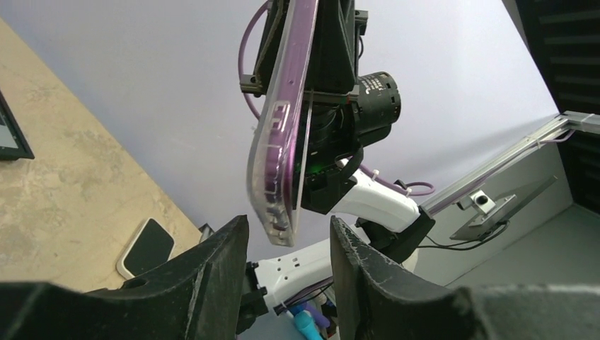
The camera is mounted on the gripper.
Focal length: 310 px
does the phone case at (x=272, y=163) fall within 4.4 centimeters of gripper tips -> No
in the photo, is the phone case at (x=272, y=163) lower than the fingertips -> No
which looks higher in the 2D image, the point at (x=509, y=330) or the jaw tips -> The jaw tips
